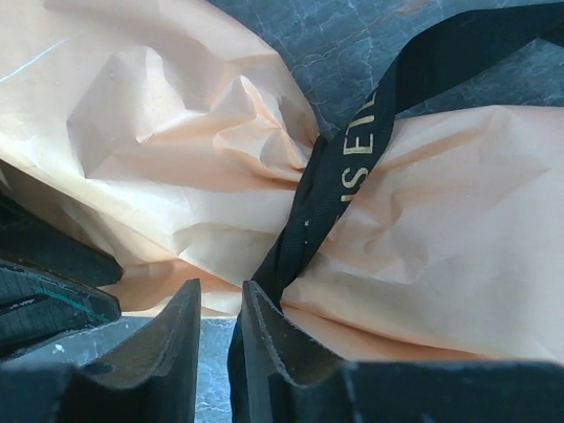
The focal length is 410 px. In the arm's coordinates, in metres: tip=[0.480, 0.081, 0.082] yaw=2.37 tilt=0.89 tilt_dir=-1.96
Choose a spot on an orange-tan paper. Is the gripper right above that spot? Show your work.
Orange-tan paper: pixel (164, 130)
Going straight down, the gripper lands at: (247, 279)
Error right in the image ≈ -0.024 m
Error up in the image ≈ 0.059 m
Image right, in the arm's axes = (cos(yaw), sin(yaw)) = (cos(2.37), sin(2.37)) = (-0.717, 0.697)
Image up, in the arm's axes = (-sin(yaw), cos(yaw)) = (-0.697, -0.717)
Move = error right × image right + error up × image up = -0.024 × (-0.717, 0.697) + 0.059 × (-0.697, -0.717) = (-0.024, -0.059) m
Target = tip + move = (0.480, 0.081) + (-0.024, -0.059) = (0.456, 0.022) m
Length of the move = √((-0.024)² + (-0.059)²) = 0.064 m
Lined up (within 0.02 m)? 0.064 ≥ 0.02, so no
